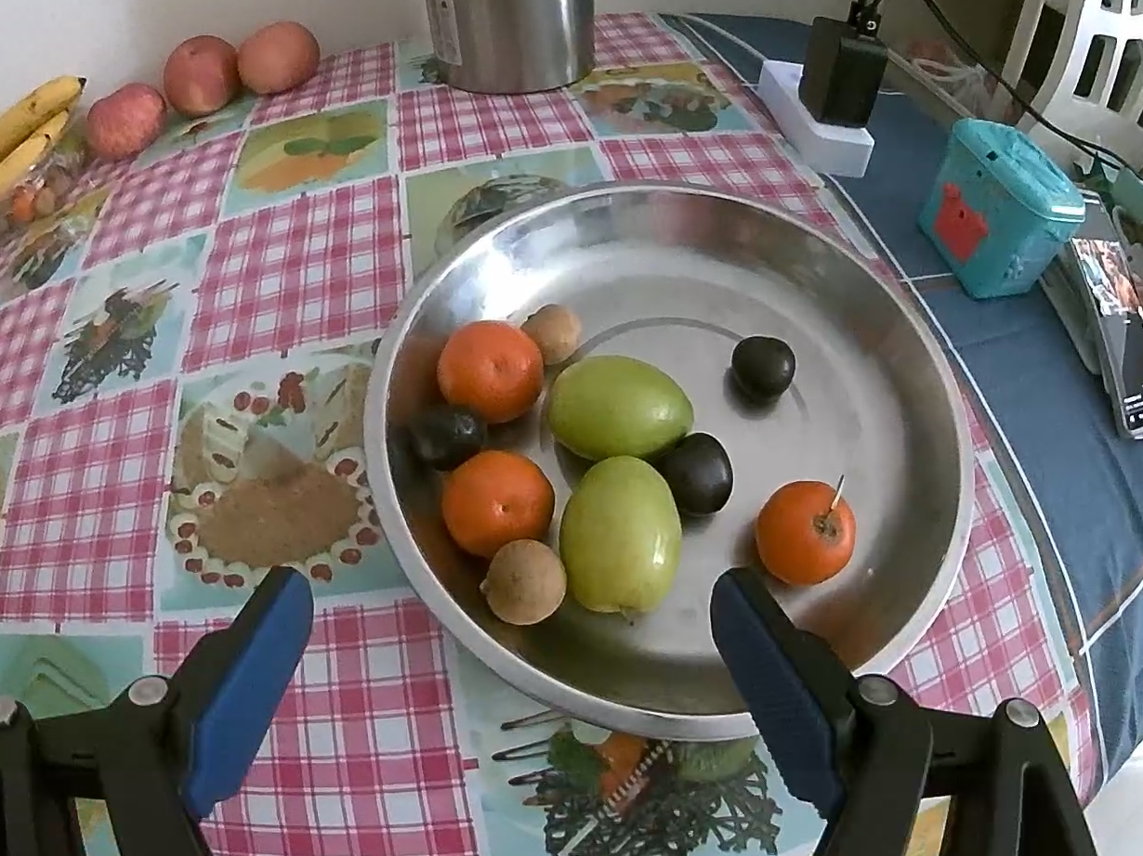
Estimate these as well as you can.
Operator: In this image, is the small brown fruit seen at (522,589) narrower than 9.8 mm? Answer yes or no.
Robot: no
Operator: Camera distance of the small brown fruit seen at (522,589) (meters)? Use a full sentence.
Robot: The small brown fruit seen at (522,589) has a depth from the camera of 0.161 m.
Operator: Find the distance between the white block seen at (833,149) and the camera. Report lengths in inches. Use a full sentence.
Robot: In camera coordinates, the white block seen at (833,149) has a depth of 11.3 in.
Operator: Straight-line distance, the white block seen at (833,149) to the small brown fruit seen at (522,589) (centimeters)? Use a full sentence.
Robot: The white block seen at (833,149) and the small brown fruit seen at (522,589) sit about 32.3 cm from each other.
